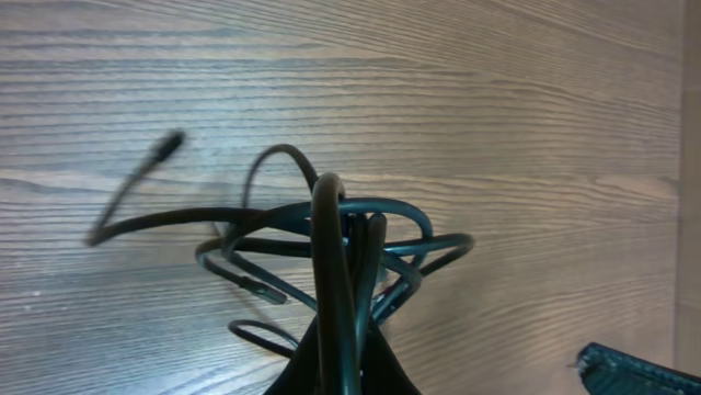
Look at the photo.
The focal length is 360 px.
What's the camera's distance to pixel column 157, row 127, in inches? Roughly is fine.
11
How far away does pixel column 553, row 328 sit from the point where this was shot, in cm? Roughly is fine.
49
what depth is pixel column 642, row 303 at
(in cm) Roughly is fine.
59
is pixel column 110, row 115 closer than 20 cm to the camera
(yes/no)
No.
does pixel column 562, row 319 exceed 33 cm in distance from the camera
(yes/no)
Yes.
